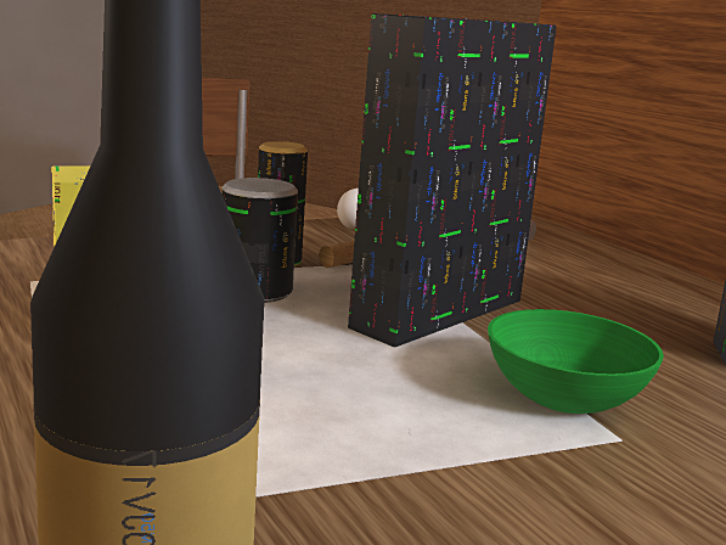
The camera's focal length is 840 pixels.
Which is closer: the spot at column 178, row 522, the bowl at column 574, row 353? spot at column 178, row 522
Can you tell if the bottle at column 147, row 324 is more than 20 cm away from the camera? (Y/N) Y.
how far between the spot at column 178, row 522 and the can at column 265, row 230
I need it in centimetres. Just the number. 53.9
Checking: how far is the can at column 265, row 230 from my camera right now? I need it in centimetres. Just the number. 79.3
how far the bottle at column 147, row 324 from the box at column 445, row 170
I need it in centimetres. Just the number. 50.8
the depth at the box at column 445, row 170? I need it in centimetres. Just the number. 72.6
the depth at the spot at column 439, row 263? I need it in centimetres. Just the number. 75.5
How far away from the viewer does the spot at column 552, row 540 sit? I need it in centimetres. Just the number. 48.9
